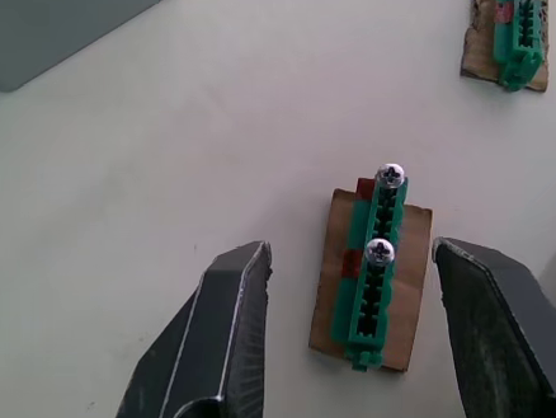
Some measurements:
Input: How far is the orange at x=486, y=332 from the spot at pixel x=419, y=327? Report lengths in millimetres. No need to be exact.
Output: The camera can't see the orange from here.
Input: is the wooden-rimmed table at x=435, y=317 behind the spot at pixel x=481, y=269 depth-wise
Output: I don't see any wooden-rimmed table in this image.
Input: Report the depth value at the spot at pixel x=545, y=125. Report lengths in millimetres. No need to be exact.
Output: Approx. 144 mm
Input: Determine whether the green screw holder at x=375, y=267 is located at a distance greater than 200 mm from the camera.
Output: Nope
